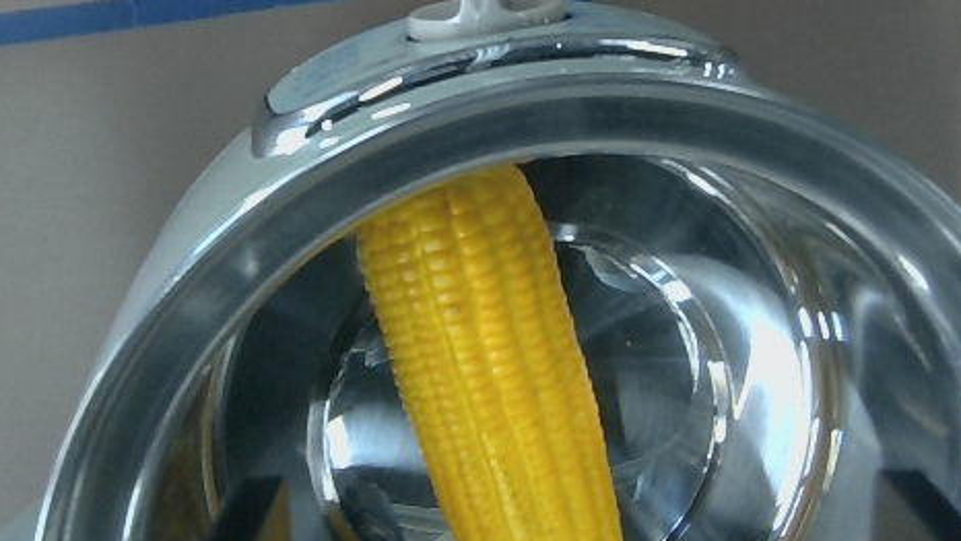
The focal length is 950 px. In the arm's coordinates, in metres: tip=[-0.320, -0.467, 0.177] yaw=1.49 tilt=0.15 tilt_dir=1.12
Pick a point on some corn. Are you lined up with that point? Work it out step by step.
Corn: at (458, 261)
Going straight down, the gripper lands at: (503, 332)
Error right in the image ~ -0.011 m
Error up in the image ~ 0.019 m
Image right, in the arm's axes = (cos(yaw), sin(yaw)) = (cos(1.49), sin(1.49)) = (0.081, 0.997)
Image up, in the arm's axes = (-sin(yaw), cos(yaw)) = (-0.997, 0.081)
Move = error right * image right + error up * image up = -0.011 * (0.081, 0.997) + 0.019 * (-0.997, 0.081) = (-0.020, -0.009) m
Target = tip + move = (-0.320, -0.467) + (-0.020, -0.009) = (-0.340, -0.476) m
Length of the move = sqrt((-0.020)**2 + (-0.009)**2) = 0.022 m
Lined up (within 0.02 m)? 0.022 >= 0.02, so no
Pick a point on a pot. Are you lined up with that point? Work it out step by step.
Pot: at (797, 323)
Going straight down, the gripper lands at: (503, 332)
Error right in the image ~ 0.092 m
Error up in the image ~ -0.014 m
Image right, in the arm's axes = (cos(yaw), sin(yaw)) = (cos(1.49), sin(1.49)) = (0.081, 0.997)
Image up, in the arm's axes = (-sin(yaw), cos(yaw)) = (-0.997, 0.081)
Move = error right * image right + error up * image up = 0.092 * (0.081, 0.997) + (-0.014) * (-0.997, 0.081) = (0.021, 0.091) m
Target = tip + move = (-0.320, -0.467) + (0.021, 0.091) = (-0.299, -0.376) m
Length of the move = sqrt(0.021**2 + 0.091**2) = 0.093 m
Lined up (within 0.02 m)? 0.093 >= 0.02, so no
